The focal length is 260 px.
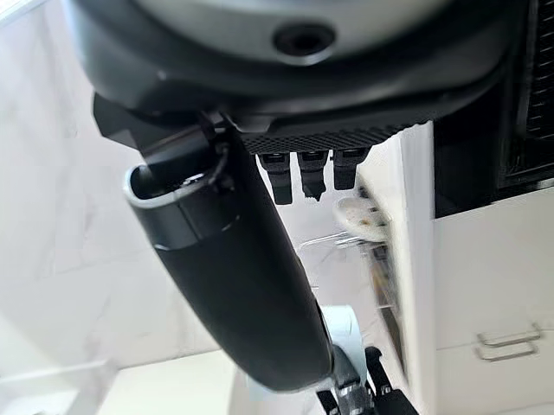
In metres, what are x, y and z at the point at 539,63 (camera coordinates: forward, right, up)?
(0.283, 0.298, 0.174)

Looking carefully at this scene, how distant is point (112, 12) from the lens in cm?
3.9

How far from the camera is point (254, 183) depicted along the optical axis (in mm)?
71

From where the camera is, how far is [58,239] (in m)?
0.979

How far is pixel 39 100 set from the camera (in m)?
0.791

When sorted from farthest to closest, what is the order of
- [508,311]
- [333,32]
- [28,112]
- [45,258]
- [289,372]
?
1. [45,258]
2. [28,112]
3. [508,311]
4. [289,372]
5. [333,32]

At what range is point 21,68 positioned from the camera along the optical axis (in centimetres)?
76.6

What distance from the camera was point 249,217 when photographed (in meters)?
0.069

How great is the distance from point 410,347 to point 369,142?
523mm

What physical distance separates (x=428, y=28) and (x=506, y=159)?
410mm

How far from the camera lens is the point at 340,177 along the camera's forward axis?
0.535 feet

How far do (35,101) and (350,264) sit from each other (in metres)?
1.209

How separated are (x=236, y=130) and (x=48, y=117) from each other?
1.057m

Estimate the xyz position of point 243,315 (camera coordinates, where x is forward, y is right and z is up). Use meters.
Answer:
(0.077, -0.010, -0.029)

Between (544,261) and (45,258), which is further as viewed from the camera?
(45,258)

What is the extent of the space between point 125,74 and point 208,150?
0.067 feet

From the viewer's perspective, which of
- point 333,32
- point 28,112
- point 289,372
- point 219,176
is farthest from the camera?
point 28,112

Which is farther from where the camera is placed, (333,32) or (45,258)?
(45,258)

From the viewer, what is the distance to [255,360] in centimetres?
8.7

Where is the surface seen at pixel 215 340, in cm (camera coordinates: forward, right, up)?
(8.3, -1.9, -3.9)

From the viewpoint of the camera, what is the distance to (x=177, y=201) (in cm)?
6.0

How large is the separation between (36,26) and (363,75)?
1098 millimetres

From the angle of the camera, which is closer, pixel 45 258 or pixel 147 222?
pixel 147 222
